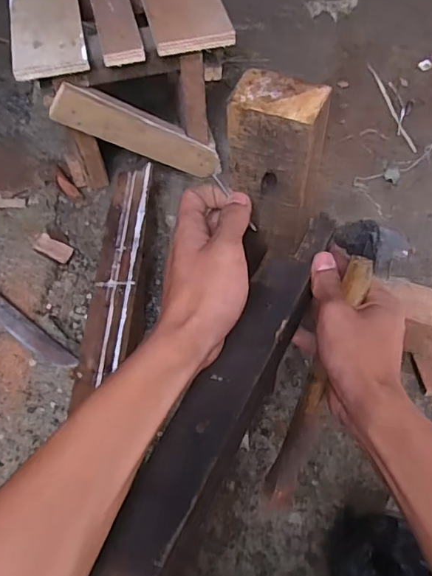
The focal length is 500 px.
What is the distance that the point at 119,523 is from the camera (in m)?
0.303

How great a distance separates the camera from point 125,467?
0.276 m

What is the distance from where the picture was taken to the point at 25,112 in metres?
1.042

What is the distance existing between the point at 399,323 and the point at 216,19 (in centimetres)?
57.2

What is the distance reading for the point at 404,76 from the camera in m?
1.087

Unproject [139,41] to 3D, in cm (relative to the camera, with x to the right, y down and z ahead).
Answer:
(-10.5, -33.7, 69.9)

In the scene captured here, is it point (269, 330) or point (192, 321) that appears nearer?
point (192, 321)

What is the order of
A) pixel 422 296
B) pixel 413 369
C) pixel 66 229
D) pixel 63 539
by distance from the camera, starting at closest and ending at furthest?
pixel 63 539 → pixel 422 296 → pixel 413 369 → pixel 66 229

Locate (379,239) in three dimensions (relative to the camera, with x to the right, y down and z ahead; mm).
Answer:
(112, -33, 341)

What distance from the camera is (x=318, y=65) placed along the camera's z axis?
1099 millimetres

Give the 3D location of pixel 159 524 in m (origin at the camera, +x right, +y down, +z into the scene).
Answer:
(-0.035, 0.146, 0.300)

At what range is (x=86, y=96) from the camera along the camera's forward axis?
758 millimetres

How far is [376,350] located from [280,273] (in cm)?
9.8

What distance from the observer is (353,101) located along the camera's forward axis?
1.040m

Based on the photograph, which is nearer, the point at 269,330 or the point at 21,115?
the point at 269,330

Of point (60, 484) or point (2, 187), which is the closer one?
point (60, 484)

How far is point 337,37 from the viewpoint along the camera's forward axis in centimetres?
114.8

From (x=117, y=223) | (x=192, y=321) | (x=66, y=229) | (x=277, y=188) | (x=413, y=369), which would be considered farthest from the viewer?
(x=66, y=229)

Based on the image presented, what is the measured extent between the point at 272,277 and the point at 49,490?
0.221 metres

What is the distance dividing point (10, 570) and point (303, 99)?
301 mm

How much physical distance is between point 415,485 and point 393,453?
0.021m

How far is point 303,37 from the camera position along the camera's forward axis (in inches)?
45.47

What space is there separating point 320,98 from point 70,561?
0.295 m
